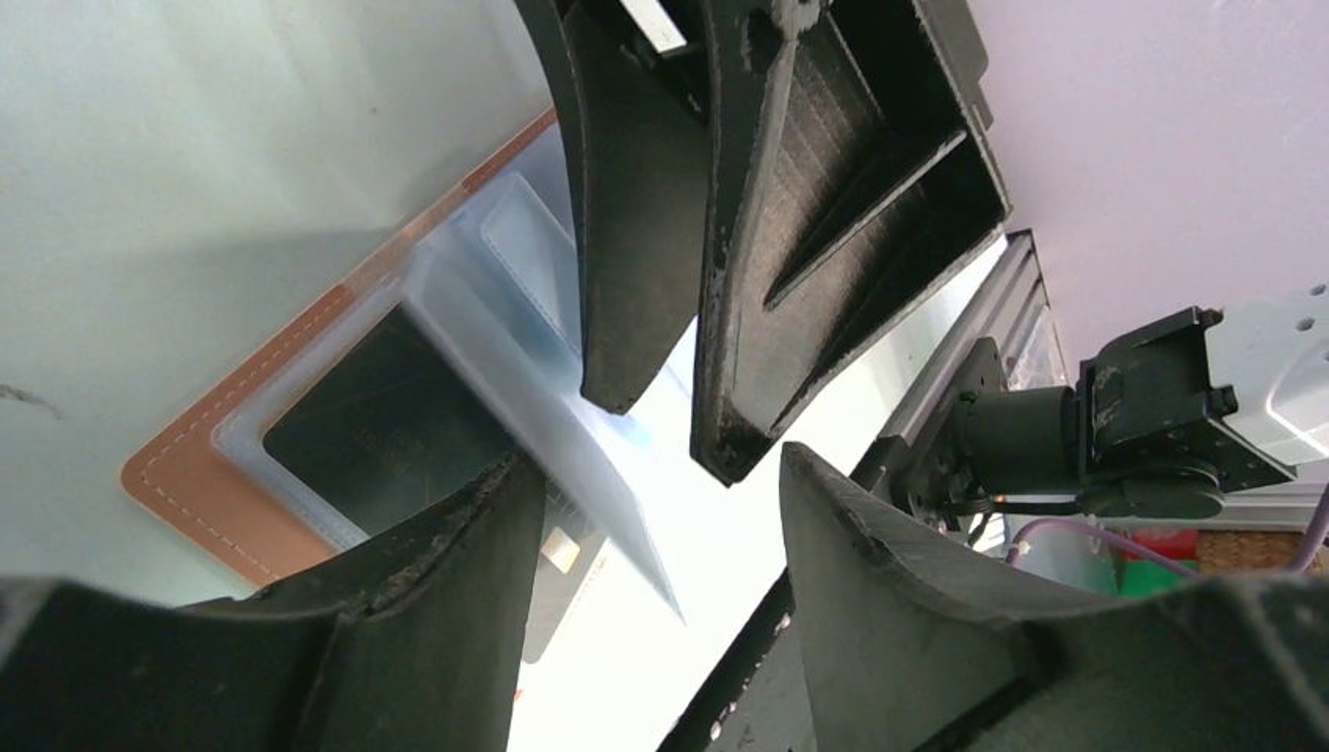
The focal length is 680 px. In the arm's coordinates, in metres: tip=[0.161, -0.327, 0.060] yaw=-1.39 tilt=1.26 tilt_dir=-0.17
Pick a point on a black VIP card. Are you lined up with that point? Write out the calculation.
Black VIP card: pixel (389, 434)
Where the gripper would land if it went straight down: (660, 458)
Gap right in the picture: about -0.042 m
Gap up in the picture: about 0.006 m
Picture right, in the arm's axes = (cos(yaw), sin(yaw)) = (cos(-1.39), sin(-1.39)) = (0.180, -0.984)
Picture up, in the arm's axes = (-sin(yaw), cos(yaw)) = (0.984, 0.180)
Move = gap right * picture right + gap up * picture up = -0.042 * (0.180, -0.984) + 0.006 * (0.984, 0.180) = (-0.002, 0.042) m
Goal = tip + move = (0.161, -0.327) + (-0.002, 0.042) = (0.159, -0.285) m
Distance to move = sqrt((-0.002)^2 + 0.042^2) = 0.042 m
Lined up (within 0.02 m)? 0.042 >= 0.02, so no
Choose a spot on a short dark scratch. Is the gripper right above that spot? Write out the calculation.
Short dark scratch: pixel (11, 392)
Where the gripper would land if it went straight down: (660, 458)
Gap right in the picture: about -0.102 m
Gap up in the picture: about 0.008 m
Picture right, in the arm's axes = (cos(yaw), sin(yaw)) = (cos(-1.39), sin(-1.39)) = (0.180, -0.984)
Picture up, in the arm's axes = (-sin(yaw), cos(yaw)) = (0.984, 0.180)
Move = gap right * picture right + gap up * picture up = -0.102 * (0.180, -0.984) + 0.008 * (0.984, 0.180) = (-0.010, 0.102) m
Goal = tip + move = (0.161, -0.327) + (-0.010, 0.102) = (0.151, -0.225) m
Distance to move = sqrt((-0.010)^2 + 0.102^2) = 0.102 m
Lined up (within 0.02 m)? 0.102 >= 0.02, so no
